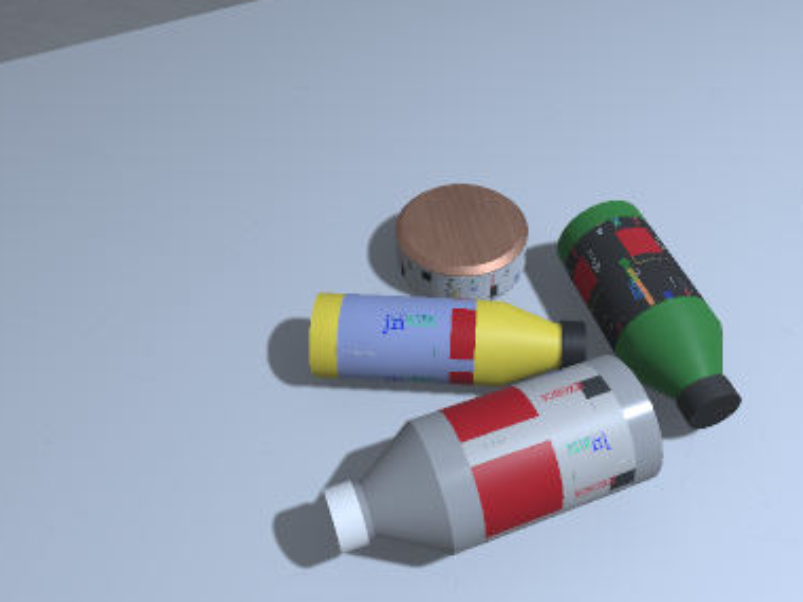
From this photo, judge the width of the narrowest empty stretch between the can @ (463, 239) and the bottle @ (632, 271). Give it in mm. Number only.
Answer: 19
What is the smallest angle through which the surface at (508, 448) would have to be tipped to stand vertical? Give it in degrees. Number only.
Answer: 71
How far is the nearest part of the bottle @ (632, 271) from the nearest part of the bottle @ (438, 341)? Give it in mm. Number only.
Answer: 11
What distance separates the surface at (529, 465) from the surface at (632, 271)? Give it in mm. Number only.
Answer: 140
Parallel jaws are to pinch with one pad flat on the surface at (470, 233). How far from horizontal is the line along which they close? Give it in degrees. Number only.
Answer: 90
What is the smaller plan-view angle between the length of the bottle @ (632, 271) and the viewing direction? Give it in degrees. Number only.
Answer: 13
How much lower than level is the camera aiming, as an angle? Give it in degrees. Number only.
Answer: 49
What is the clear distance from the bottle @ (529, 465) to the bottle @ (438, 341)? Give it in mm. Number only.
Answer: 7
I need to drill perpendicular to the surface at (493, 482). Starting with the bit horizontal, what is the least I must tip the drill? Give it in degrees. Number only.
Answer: 50
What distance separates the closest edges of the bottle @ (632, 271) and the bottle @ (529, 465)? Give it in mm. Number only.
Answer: 20
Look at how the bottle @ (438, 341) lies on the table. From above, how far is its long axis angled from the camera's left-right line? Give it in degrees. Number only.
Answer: 6
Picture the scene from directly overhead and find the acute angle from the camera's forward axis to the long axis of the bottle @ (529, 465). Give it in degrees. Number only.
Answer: 73
